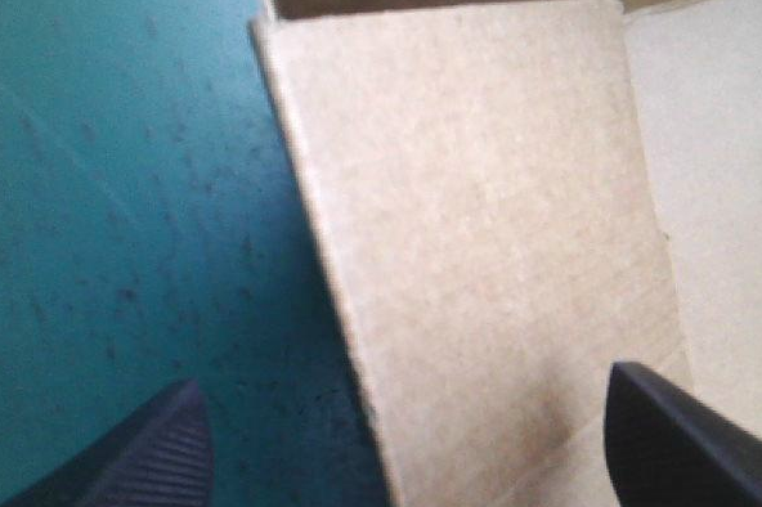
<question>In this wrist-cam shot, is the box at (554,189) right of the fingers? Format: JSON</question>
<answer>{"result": true}</answer>
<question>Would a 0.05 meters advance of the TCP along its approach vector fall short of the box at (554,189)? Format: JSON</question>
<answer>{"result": false}</answer>
